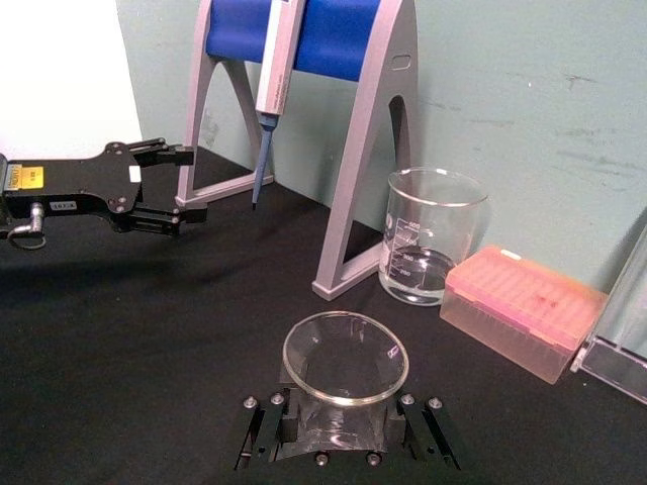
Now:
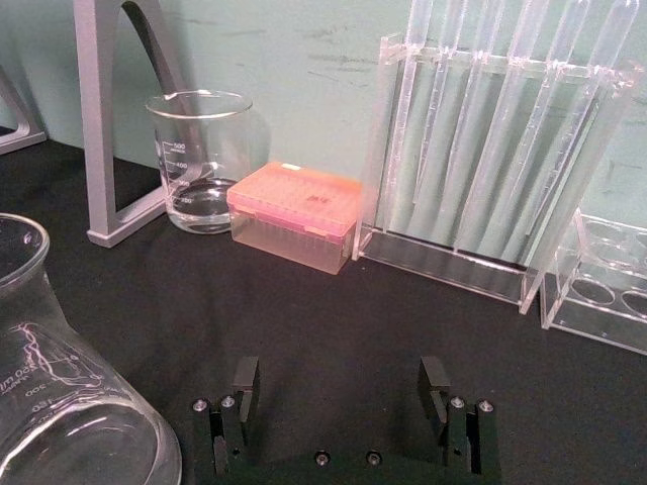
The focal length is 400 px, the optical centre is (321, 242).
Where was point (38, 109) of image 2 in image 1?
[273, 156]
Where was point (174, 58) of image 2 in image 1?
[416, 138]
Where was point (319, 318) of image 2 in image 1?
[537, 434]
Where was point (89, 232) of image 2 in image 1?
[314, 284]
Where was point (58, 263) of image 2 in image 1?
[284, 307]
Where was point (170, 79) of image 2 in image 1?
[408, 156]
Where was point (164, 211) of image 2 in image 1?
[375, 271]
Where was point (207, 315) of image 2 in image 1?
[420, 397]
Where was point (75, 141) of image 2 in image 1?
[294, 186]
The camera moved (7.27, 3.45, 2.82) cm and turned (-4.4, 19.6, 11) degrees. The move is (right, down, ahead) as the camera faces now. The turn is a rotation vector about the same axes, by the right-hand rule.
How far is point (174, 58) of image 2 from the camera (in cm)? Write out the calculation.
Match in image 1: (416, 138)
Lens distortion: small
With the camera's turn undone = (416, 138) rotated by (4.4, -19.6, -11) degrees = (254, 103)
Shift in x = 254 - 174 = 80 px
Pixels from centre = 254 - 321 = -67 px
Depth = (focal length * move right - pixels from centre * move ahead) / shift = (400 * 7.27 - (-67) * 2.82) / 80 = (2908 - (-188.94)) / 80 = 3096.94 / 80 = 38.7 cm
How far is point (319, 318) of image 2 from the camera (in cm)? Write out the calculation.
Match in image 1: (537, 434)
Lens distortion: small
With the camera's turn undone = (537, 434) rotated by (4.4, -19.6, -11) degrees = (404, 352)
Shift in x = 404 - 319 = 85 px
Pixels from centre = 404 - 321 = 83 px
Depth = (focal length * move right - pixels from centre * move ahead) / shift = (400 * 7.27 - 83 * 2.82) / 85 = (2908 - 234.06) / 85 = 2673.94 / 85 = 31.5 cm
